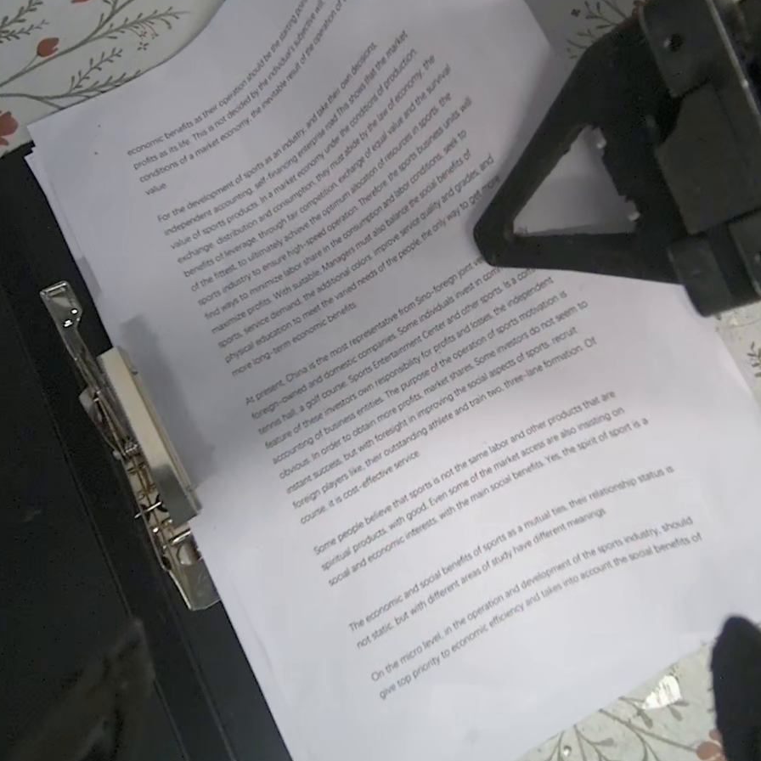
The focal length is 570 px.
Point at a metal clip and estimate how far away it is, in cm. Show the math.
Position in the image: (114, 397)
Edges: (58, 283), (215, 602)
Size in the image = √((215 − 58)² + (602 − 283)²) = 356 px
True size ≈ 13.5 cm
Distance from the camera = focal length × true size ÷ size in the image = 570 × 13.5 ÷ 356 = 21.6 cm
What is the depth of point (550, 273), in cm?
24.8
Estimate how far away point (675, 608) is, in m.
0.235
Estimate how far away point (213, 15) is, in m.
0.272
